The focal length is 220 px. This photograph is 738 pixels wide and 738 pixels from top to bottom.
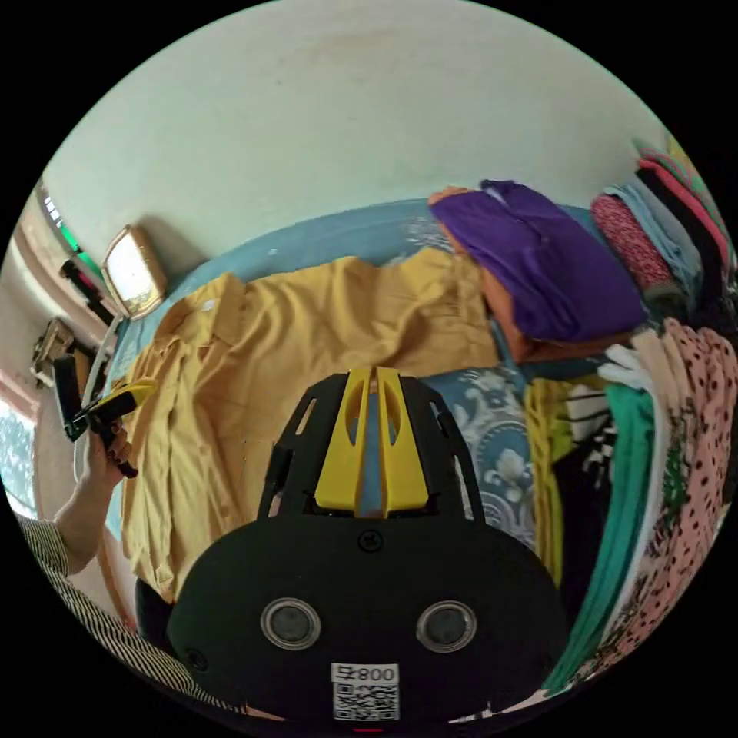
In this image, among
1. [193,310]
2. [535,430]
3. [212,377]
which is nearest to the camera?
[535,430]

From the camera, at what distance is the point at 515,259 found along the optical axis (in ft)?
0.776

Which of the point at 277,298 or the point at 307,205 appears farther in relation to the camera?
the point at 307,205

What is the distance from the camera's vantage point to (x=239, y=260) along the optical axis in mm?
552

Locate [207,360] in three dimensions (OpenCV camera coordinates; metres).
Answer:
(-0.317, -0.029, 0.359)

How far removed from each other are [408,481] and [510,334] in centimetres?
27.5

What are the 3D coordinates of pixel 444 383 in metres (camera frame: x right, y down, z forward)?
(0.104, 0.012, 0.279)

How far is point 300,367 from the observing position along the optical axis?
1.110ft

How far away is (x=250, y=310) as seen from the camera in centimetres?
42.7

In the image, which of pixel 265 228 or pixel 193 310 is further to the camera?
pixel 265 228

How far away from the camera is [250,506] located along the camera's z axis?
0.255 metres

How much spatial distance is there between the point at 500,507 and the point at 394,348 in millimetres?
250

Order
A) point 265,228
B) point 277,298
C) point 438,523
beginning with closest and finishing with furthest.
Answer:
1. point 438,523
2. point 277,298
3. point 265,228

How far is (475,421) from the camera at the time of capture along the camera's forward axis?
249 mm

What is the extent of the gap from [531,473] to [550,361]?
0.542 feet

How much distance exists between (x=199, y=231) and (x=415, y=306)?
34.48 inches

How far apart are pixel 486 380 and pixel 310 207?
0.724 m

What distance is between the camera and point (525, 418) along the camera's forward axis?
0.233 m

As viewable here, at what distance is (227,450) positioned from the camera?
0.299 metres

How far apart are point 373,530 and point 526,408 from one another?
0.278 m

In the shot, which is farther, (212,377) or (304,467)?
(212,377)

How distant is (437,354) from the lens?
296 mm

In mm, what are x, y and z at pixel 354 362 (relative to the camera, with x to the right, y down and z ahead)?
(-19, -18, 310)
